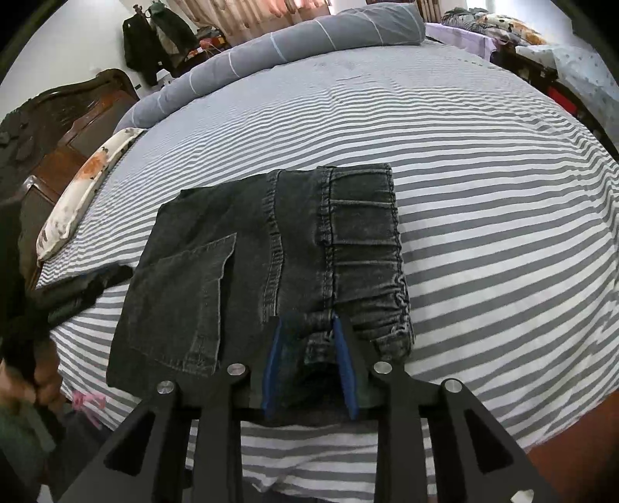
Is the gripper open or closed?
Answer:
It's open.
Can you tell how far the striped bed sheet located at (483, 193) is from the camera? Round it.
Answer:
Approximately 0.18 meters.
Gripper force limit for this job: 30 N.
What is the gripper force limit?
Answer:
The gripper force limit is 30 N.
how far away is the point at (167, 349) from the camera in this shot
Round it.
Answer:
Approximately 0.17 meters.
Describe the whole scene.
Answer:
A bed with a grey and white striped sheet fills most of the view, with folded black denim lying on it in front of a black gripper with blue-edged fingertips. A long grey roll of bedding lies across the far side, and a pale patterned pillow rests by the dark carved wood on the left. Clothes hang in the background near curtains, and part of a person's hand shows at the lower left.
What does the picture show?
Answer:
A gripper is held over a folded piece of dark denim clothing lying on a striped bed sheet.
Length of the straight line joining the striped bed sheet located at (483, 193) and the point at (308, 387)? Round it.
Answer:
Approximately 0.23 meters.
